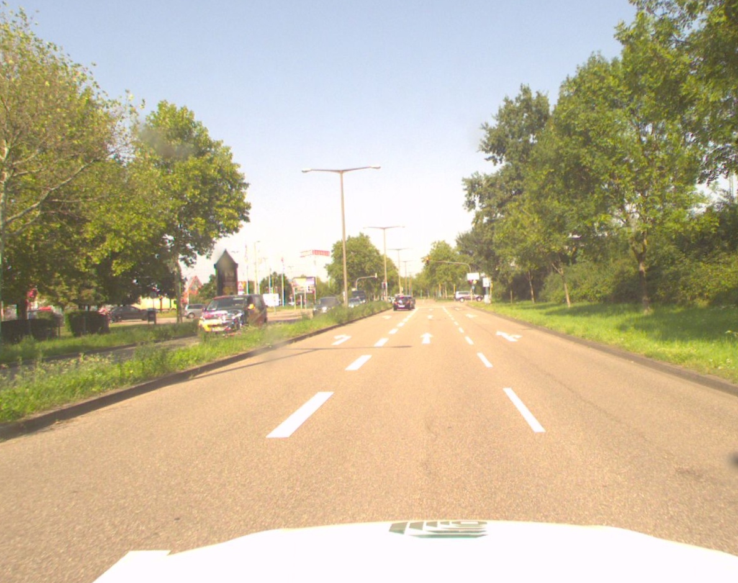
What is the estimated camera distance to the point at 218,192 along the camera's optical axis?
3532 cm

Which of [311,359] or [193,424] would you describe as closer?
[193,424]

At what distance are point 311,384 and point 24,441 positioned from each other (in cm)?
466

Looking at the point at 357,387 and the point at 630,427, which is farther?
the point at 357,387

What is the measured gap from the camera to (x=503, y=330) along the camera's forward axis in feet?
79.7

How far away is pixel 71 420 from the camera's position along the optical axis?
815cm

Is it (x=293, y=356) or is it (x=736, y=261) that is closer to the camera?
(x=293, y=356)

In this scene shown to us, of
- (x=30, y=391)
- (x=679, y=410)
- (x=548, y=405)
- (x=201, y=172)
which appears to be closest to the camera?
(x=679, y=410)

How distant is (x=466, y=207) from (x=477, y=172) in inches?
152

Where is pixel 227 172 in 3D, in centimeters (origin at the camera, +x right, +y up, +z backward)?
(-789, 672, -3533)

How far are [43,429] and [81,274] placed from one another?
37.0m

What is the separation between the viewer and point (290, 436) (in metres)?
6.69

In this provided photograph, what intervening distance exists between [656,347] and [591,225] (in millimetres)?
10089

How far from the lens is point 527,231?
118 ft

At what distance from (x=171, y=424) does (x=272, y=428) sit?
4.40ft

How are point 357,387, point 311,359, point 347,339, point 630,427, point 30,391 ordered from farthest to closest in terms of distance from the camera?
1. point 347,339
2. point 311,359
3. point 357,387
4. point 30,391
5. point 630,427

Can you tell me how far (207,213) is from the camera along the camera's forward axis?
35.4 m

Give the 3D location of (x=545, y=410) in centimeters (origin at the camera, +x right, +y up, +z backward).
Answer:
(231, -151, -761)

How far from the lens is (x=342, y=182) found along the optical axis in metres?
40.9

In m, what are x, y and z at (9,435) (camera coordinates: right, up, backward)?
(-3.99, -1.59, -7.22)

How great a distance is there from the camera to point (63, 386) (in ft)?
29.5

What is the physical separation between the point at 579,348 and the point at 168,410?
421 inches

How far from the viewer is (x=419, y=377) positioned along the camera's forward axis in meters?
11.2
